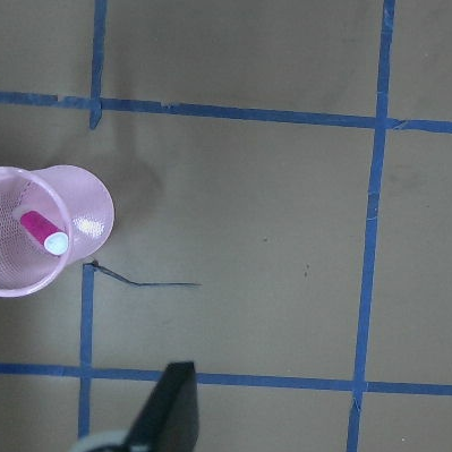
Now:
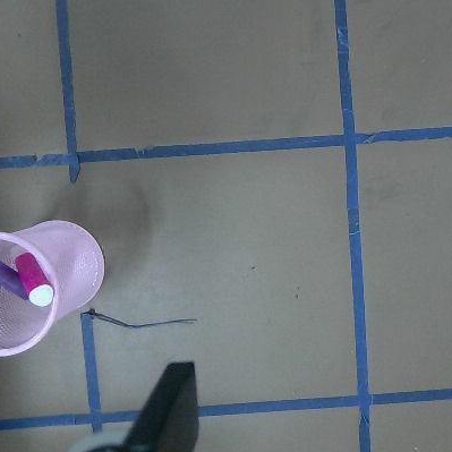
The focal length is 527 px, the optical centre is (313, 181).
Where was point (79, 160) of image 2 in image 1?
[102, 106]
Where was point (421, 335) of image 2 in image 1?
[424, 329]
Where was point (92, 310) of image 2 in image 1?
[95, 262]
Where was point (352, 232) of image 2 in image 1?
[370, 217]
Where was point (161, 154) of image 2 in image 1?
[187, 112]
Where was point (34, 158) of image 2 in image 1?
[55, 98]
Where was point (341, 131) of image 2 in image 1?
[373, 114]
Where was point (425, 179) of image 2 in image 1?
[450, 173]
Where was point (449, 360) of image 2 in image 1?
[447, 357]
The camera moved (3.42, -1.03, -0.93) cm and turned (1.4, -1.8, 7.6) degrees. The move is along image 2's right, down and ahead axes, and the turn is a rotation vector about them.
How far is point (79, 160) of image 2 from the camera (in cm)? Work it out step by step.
Same point in image 1: (102, 106)
Lens distortion: small
Corrected for the turn = (102, 106) rotated by (-1.4, 1.8, -7.6) degrees = (114, 147)
Parallax in x = 114 - 79 = 35 px
Pixels from centre = 114 - 313 = -199 px
Depth = (focal length × move right - pixels from centre × move ahead) / parallax = (527 × 3.42 - (-199) × (-0.93)) / 35 = (1802.34 - 185.07) / 35 = 1617.27 / 35 = 46.2 cm
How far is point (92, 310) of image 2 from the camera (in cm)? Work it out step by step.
Same point in image 1: (95, 262)
Lens distortion: small
Corrected for the turn = (95, 262) rotated by (-1.4, 1.8, -7.6) degrees = (126, 301)
Parallax in x = 126 - 92 = 34 px
Pixels from centre = 126 - 313 = -187 px
Depth = (focal length × move right - pixels from centre × move ahead) / parallax = (527 × 3.42 - (-187) × (-0.93)) / 34 = (1802.34 - 173.91) / 34 = 1628.43 / 34 = 47.9 cm
